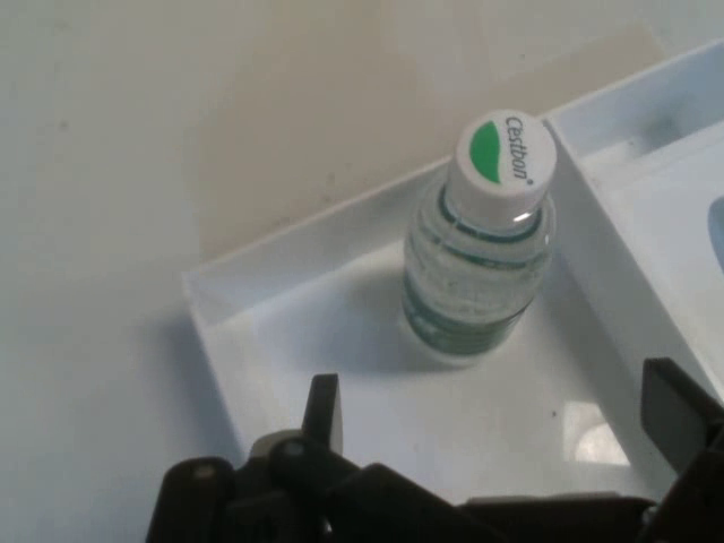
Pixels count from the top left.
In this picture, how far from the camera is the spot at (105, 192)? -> 42.4 cm
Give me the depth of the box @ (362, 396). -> 37.6 cm
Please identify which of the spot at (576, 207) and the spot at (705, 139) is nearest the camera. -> the spot at (576, 207)
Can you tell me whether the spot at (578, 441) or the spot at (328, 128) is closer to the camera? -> the spot at (578, 441)
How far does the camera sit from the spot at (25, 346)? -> 39.3 cm
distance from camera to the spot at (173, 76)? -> 44.9 cm
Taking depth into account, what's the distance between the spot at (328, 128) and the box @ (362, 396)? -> 17.1 cm
